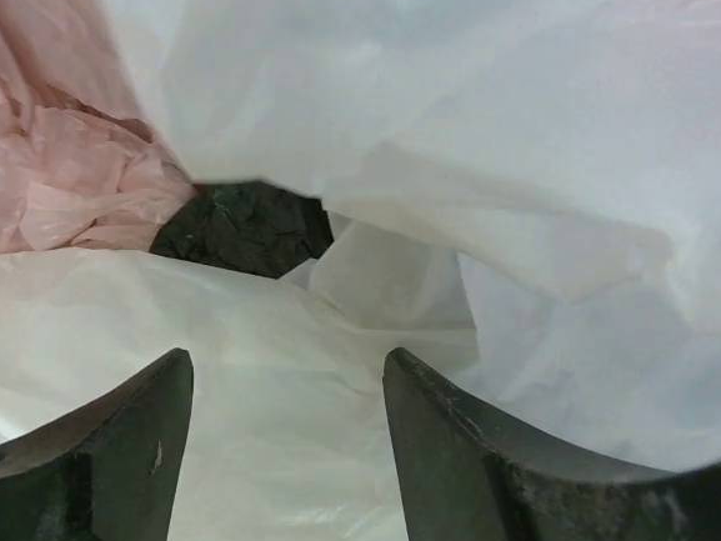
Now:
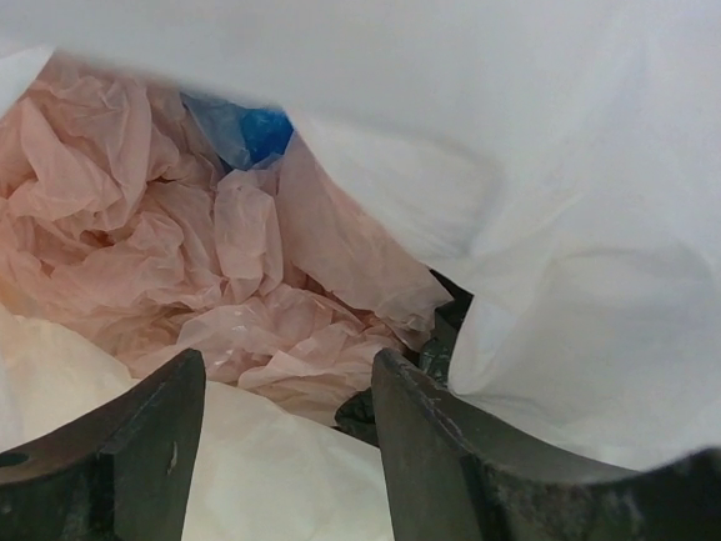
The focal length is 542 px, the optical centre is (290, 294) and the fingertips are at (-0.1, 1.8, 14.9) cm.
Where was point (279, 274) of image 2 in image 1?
[24, 93]
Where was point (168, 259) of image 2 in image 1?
out of view
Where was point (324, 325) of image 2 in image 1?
[95, 151]
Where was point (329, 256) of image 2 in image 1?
[69, 59]
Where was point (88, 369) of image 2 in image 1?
out of view
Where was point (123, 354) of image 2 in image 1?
out of view
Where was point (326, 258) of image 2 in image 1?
[68, 61]
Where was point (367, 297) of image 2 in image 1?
[130, 106]
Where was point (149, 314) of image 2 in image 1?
out of view
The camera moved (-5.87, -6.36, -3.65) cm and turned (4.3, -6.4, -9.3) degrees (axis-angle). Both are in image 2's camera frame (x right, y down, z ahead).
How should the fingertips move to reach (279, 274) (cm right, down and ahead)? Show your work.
Same point in image 1: (24, 93)
Lens distortion: small
Without the rotation = (24, 93) rotated by (-4.3, 6.4, 9.3) degrees = (131, 113)
Shift in y = 113 − 274 = -161 px
Pixels from centre = 113 − 294 = -181 px
Depth = (focal length × move down − pixels from centre × move ahead) ÷ shift = (542 × (-6.36) − (-181) × (-3.65)) ÷ (-161) = (-3447.12 − 660.65) ÷ (-161) = -4107.77 ÷ (-161) = 25.5 cm
Right of the camera = (x − centre x) × depth ÷ focal length = (279 − 290) × 25.5 ÷ 542 = -0.5 cm
Down from the camera = (y − centre y) × depth ÷ focal length = (274 − 294) × 25.5 ÷ 542 = -0.9 cm
Offset = (right, down, depth) − fingertips = (-0.5, -0.9, 25.5) − (-0.1, 1.8, 14.9) = (-0.4, -2.7, 10.6) cm
If I closed now, would that point be between the fingertips? no
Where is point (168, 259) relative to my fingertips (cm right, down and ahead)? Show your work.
Same point in image 1: out of view, so can't triangulate
Depth by eye ≈ 25.8 cm
Right of the camera = (x − centre x) × depth ÷ focal length = (168 − 290) × 25.8 ÷ 542 = -5.8 cm
Down from the camera = (y − centre y) × depth ÷ focal length = (259 − 294) × 25.8 ÷ 542 = -1.7 cm
Offset = (right, down, depth) − fingertips = (-5.8, -1.7, 25.8) − (-0.1, 1.8, 14.9) = (-5.7, -3.5, 10.9) cm
If I closed now, would that point be between the fingertips? no
